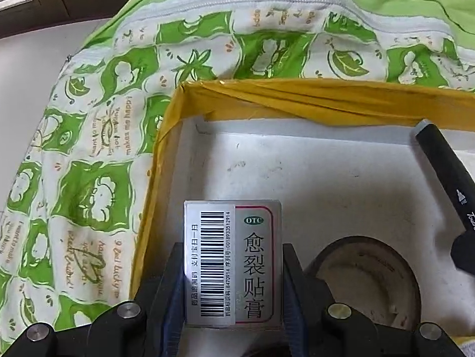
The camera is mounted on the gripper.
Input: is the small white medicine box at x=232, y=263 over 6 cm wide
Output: No
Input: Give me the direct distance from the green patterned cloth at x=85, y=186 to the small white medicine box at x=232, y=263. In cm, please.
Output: 10.3
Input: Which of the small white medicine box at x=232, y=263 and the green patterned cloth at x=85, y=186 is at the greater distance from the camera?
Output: green patterned cloth
